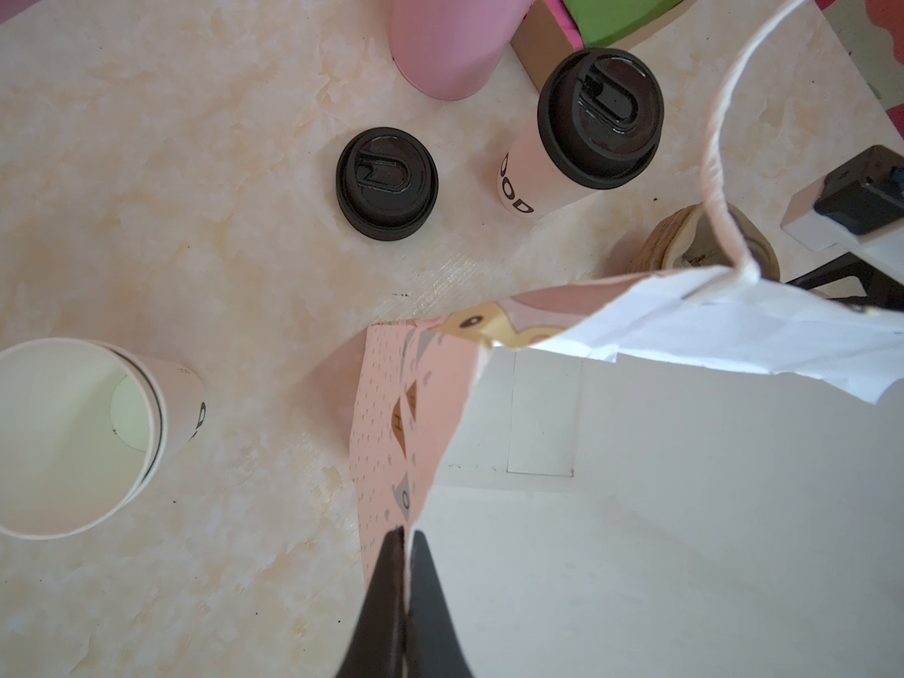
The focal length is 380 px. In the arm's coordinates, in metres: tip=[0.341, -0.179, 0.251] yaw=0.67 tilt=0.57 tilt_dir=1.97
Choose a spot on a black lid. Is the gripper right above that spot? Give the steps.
Black lid: at (387, 175)
Spot straight below the gripper: (359, 416)
Offset right in the picture ≈ 0.021 m
Offset up in the picture ≈ 0.190 m
Picture right, in the arm's axes = (cos(yaw), sin(yaw)) = (cos(0.67), sin(0.67)) = (0.784, 0.621)
Picture up, in the arm's axes = (-sin(yaw), cos(yaw)) = (-0.621, 0.784)
Move = offset right × picture right + offset up × picture up = 0.021 × (0.784, 0.621) + 0.190 × (-0.621, 0.784) = (-0.102, 0.162) m
Target = tip + move = (0.341, -0.179) + (-0.102, 0.162) = (0.239, -0.017) m
Distance to move = √((-0.102)² + 0.162²) = 0.191 m
Lined up (within 0.02 m)? 0.191 ≥ 0.02, so no
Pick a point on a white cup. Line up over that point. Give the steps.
White cup: at (70, 415)
Spot straight below the gripper: (359, 416)
Offset right in the picture ≈ -0.185 m
Offset up in the picture ≈ 0.014 m
Picture right, in the arm's axes = (cos(yaw), sin(yaw)) = (cos(0.67), sin(0.67)) = (0.784, 0.621)
Picture up, in the arm's axes = (-sin(yaw), cos(yaw)) = (-0.621, 0.784)
Move = offset right × picture right + offset up × picture up = -0.185 × (0.784, 0.621) + 0.014 × (-0.621, 0.784) = (-0.154, -0.104) m
Target = tip + move = (0.341, -0.179) + (-0.154, -0.104) = (0.187, -0.283) m
Distance to move = √((-0.154)² + (-0.104)²) = 0.186 m
Lined up already (within 0.02 m)? 0.186 ≥ 0.02, so no
